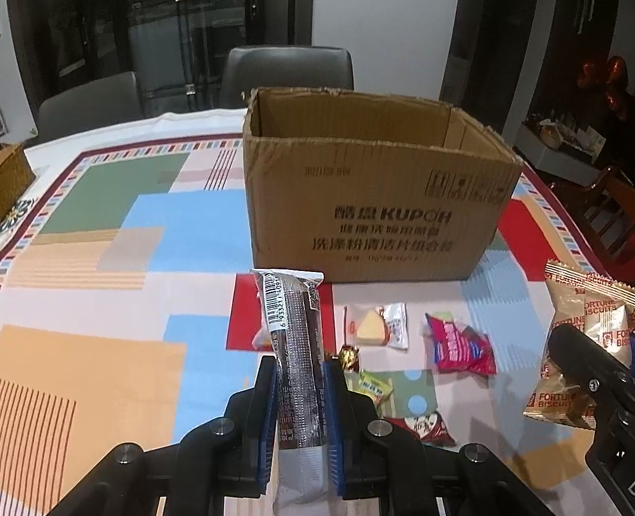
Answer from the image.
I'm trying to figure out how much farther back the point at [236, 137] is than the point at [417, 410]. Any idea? approx. 31 cm
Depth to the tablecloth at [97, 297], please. approx. 28 cm
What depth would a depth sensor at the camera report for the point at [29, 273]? approx. 30 cm
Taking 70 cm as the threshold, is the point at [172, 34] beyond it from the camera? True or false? true
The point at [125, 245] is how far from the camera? approx. 34 cm
